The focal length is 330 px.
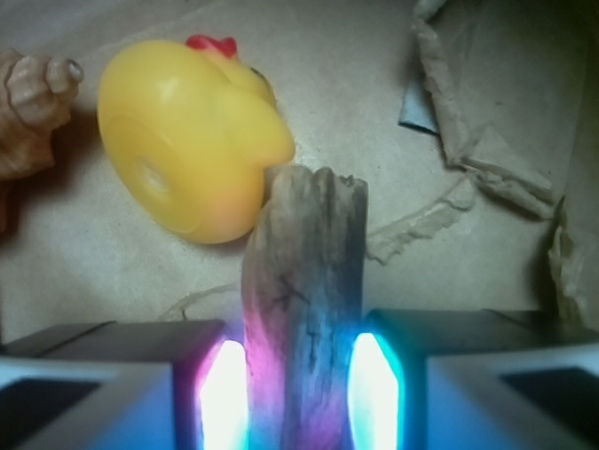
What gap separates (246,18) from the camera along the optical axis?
0.105m

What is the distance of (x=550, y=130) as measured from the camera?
9.6 centimetres

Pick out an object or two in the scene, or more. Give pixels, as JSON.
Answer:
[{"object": "yellow duck", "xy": [183, 145]}, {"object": "wood chip", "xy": [304, 272]}]

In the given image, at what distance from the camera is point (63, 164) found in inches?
3.89

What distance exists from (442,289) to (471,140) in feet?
0.142

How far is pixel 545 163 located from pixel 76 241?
0.473ft

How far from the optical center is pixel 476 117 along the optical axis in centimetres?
9.6

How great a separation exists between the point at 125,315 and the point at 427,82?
112 millimetres

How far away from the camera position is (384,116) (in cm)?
10.0

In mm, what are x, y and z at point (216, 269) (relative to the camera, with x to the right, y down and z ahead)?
(-24, 13, 94)

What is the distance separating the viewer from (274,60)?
0.103m

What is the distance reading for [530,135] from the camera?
95 mm

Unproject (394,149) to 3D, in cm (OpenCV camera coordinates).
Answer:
(2.8, -2.2, 9.8)

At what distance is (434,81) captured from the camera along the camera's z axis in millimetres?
90

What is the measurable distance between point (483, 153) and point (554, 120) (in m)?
0.029
